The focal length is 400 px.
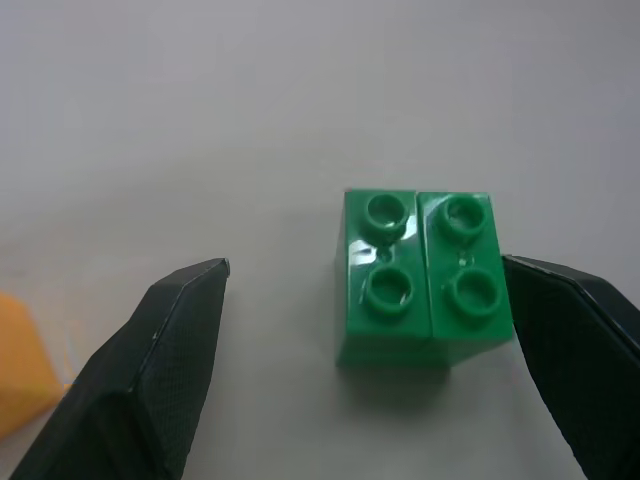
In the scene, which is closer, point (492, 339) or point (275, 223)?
point (492, 339)

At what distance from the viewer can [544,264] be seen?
9.0 cm

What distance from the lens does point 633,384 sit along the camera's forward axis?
5.9 cm

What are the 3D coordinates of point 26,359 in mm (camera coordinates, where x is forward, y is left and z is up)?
(88, 66, -27)

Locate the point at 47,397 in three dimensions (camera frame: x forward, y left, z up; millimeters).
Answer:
(88, 62, -35)

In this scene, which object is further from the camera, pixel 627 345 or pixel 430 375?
pixel 430 375

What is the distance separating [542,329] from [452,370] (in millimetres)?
24

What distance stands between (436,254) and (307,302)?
38 mm

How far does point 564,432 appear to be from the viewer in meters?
0.08

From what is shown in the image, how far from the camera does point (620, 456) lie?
2.47 inches

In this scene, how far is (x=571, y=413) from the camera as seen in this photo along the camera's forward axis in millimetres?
74

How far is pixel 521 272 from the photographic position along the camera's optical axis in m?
0.09

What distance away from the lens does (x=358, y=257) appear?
8.2cm

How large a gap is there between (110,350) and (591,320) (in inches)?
3.14

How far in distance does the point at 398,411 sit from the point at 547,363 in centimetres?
3.5

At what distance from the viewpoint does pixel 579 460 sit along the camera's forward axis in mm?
71

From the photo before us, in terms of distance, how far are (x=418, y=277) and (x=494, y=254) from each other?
1.7cm

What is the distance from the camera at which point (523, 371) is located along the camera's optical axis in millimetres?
94

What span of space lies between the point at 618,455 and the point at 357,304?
0.05 metres

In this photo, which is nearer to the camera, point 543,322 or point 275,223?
point 543,322

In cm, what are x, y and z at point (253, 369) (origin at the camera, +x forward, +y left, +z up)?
(9.7, 1.6, -3.2)
